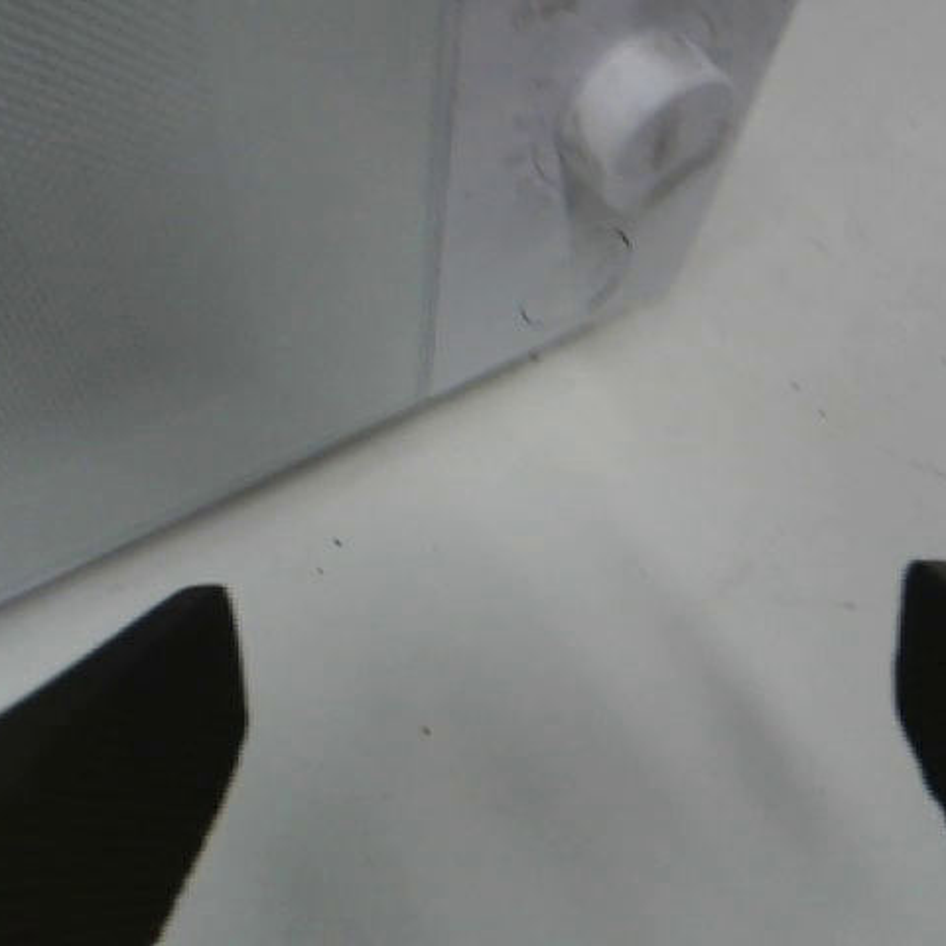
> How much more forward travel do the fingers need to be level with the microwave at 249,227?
Roughly 0.087 metres.
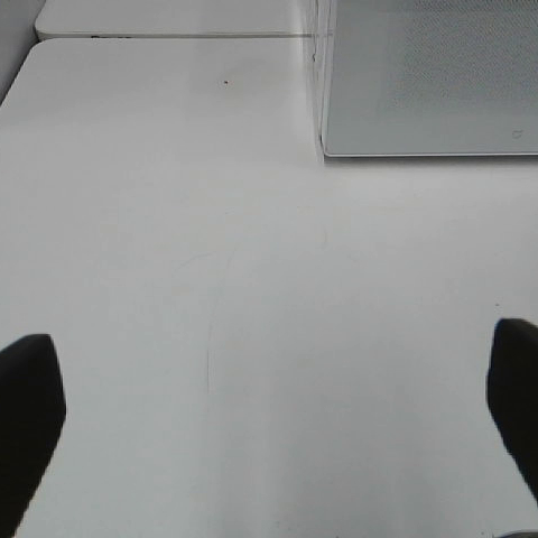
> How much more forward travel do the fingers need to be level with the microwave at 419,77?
Roughly 0.376 metres.
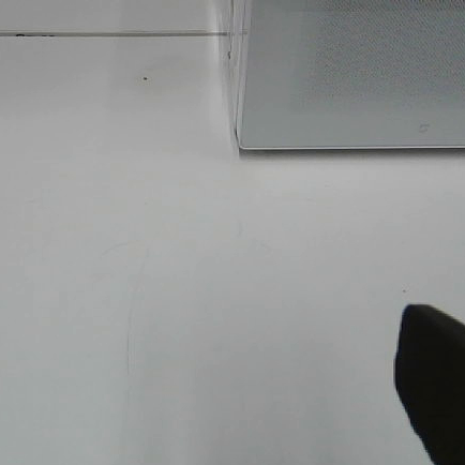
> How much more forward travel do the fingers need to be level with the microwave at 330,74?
Roughly 0.381 metres.
